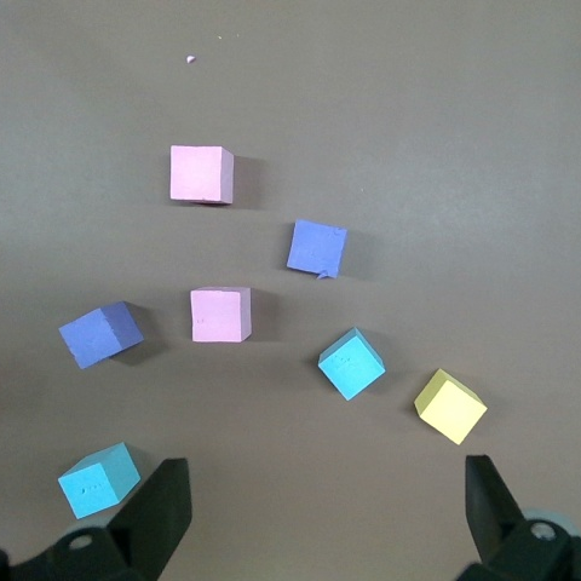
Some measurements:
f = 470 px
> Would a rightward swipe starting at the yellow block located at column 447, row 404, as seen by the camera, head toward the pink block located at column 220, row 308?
no
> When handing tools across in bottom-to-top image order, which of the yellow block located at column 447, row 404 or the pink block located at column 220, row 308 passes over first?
the yellow block
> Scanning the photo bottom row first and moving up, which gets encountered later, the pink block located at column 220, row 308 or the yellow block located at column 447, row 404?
the pink block
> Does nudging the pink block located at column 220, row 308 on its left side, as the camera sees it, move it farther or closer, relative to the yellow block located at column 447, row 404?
closer
